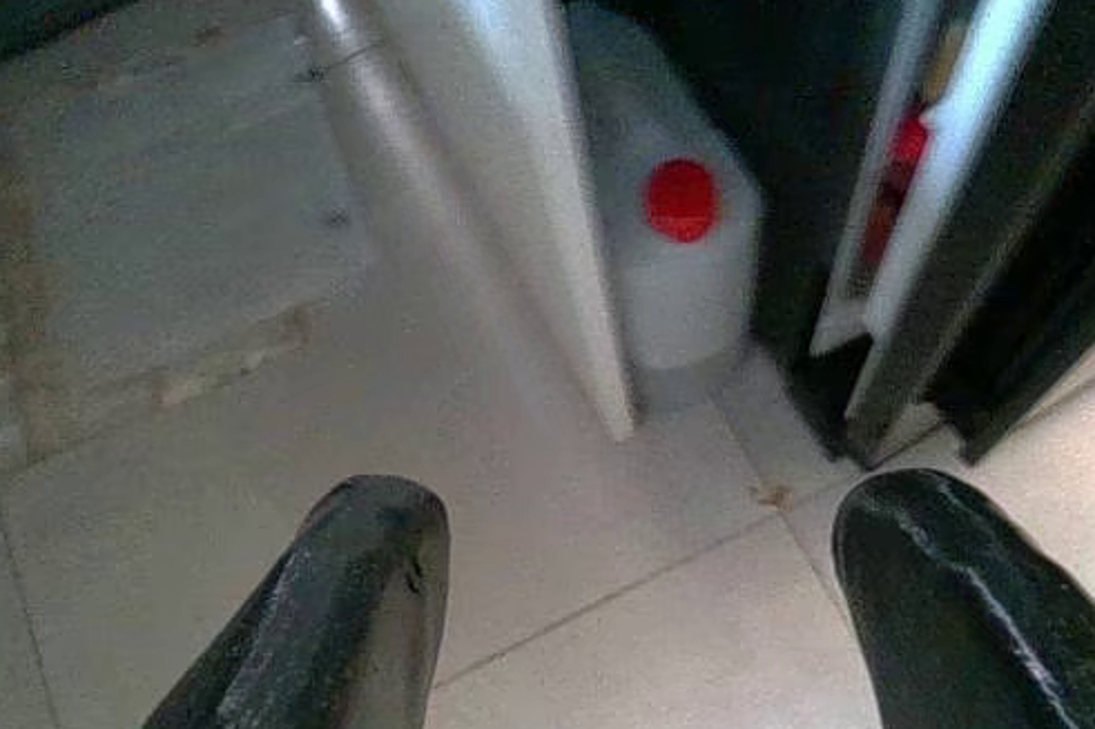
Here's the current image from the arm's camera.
Input: Can you estimate how wide the red cap located at [681, 195] actually is?
(A) 1.0 cm (B) 4.1 cm (C) 0.5 cm (D) 2.0 cm
Output: B
